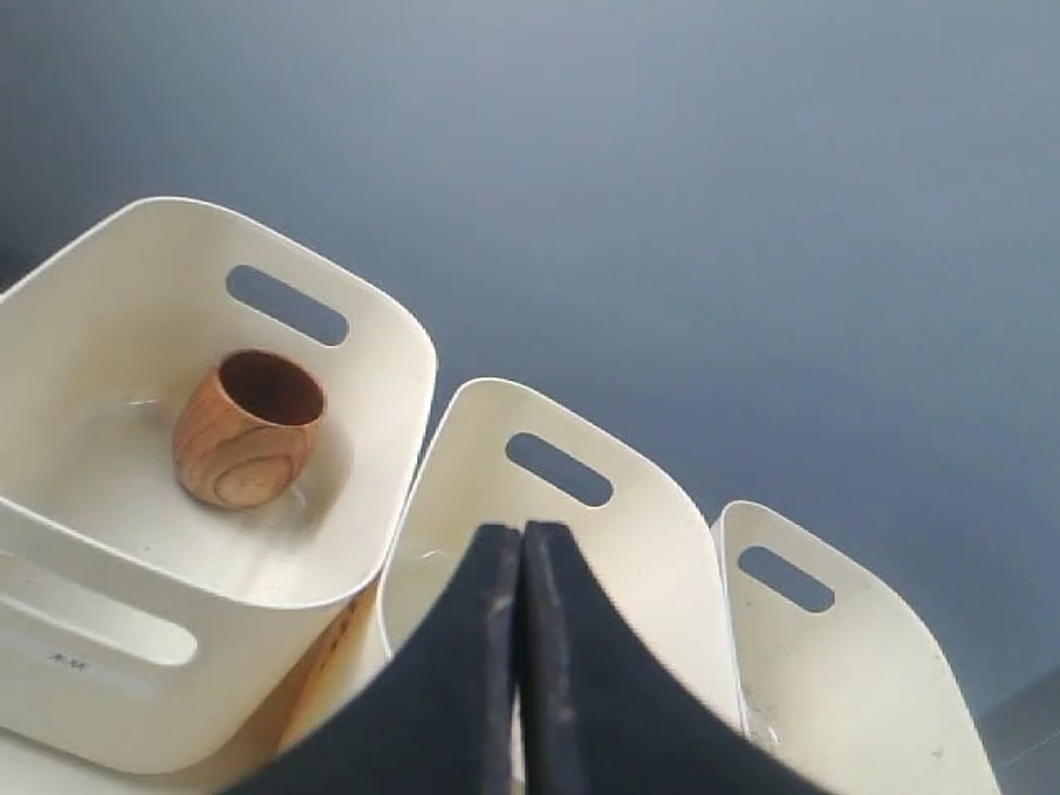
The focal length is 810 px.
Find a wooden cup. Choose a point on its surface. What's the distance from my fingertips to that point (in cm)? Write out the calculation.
Where the fingertips would meet: at (523, 579), depth ~ 12.0 cm
Wooden cup: at (244, 434), depth ~ 43.7 cm
Forward = object depth - fingertip depth = 43.7 - 12.0 = 31.7 cm
Right of the fingertips ~ -15.0 cm
Down from the fingertips ~ 0.7 cm
Distance = sqrt(forward**2 + right**2 + down**2) = sqrt(31.7**2 + (-15.0)**2 + 0.7**2) = 35.1 cm
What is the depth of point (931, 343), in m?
0.815
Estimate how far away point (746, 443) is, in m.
0.893
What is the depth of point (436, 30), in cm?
71.9
